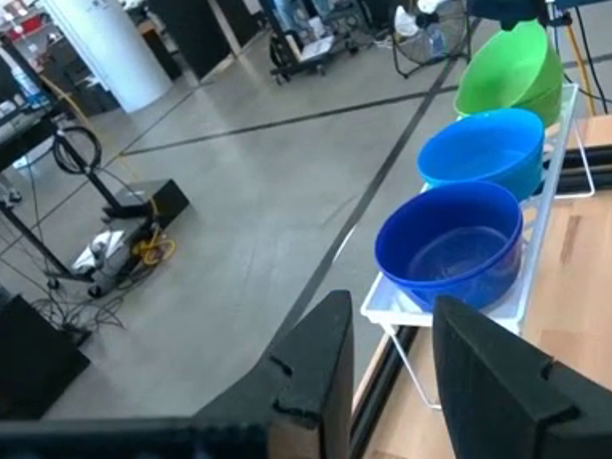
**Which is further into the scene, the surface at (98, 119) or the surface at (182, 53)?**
the surface at (98, 119)

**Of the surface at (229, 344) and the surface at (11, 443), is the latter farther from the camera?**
nope

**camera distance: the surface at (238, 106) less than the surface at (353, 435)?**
nope

